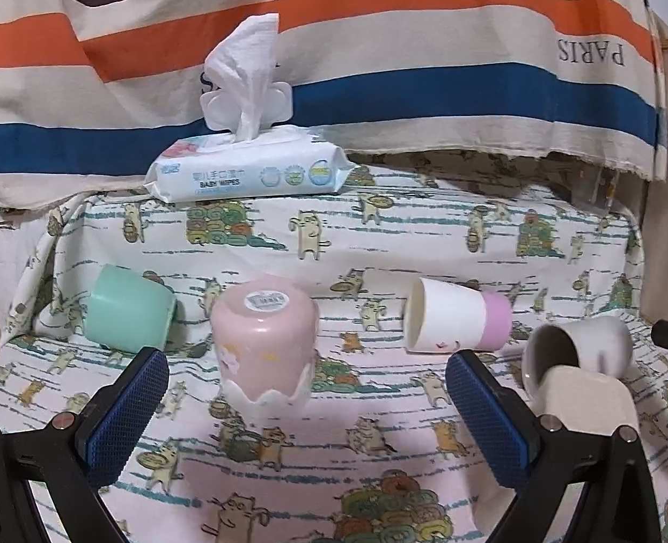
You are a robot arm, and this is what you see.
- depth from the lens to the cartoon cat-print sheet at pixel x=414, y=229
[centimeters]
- about 35.7 centimeters
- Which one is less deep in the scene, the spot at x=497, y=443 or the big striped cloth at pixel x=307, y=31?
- the spot at x=497, y=443
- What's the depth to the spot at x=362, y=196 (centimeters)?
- about 35.4 centimeters
